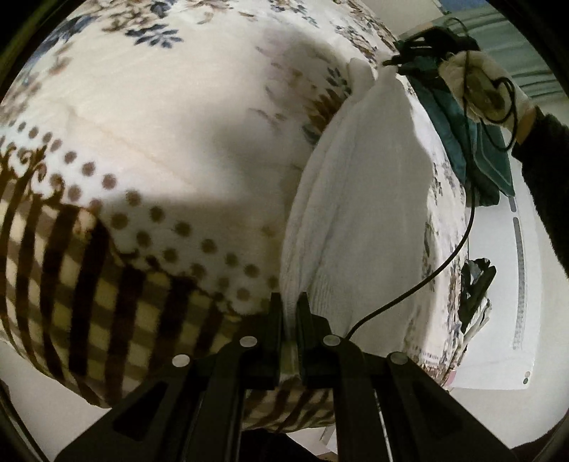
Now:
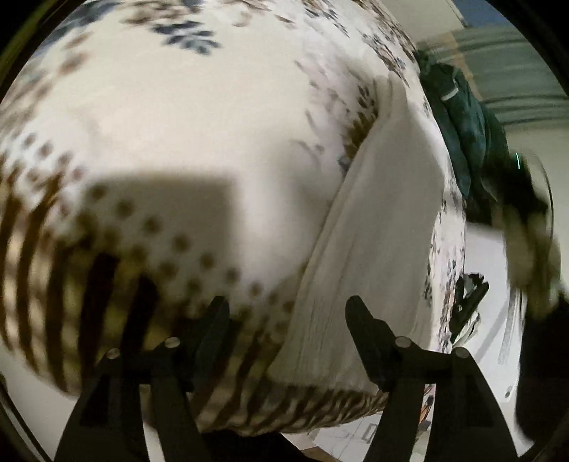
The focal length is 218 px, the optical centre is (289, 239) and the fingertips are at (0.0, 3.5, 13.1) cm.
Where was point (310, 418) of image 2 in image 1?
[298, 411]
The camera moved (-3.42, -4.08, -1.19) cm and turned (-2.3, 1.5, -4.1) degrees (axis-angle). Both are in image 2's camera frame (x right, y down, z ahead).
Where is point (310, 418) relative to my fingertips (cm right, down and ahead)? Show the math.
Match in image 1: (298, 411)
Lens distortion: too large to triangulate
Depth ≈ 20.2 cm
Right of the camera ≈ 2.6 cm
Down from the camera ≈ 22.1 cm
Offset = (right, down, depth) - fingertips = (2.6, 22.1, 20.2) - (0.0, 3.5, 13.1) = (2.6, 18.6, 7.1) cm
Between the fingers? no
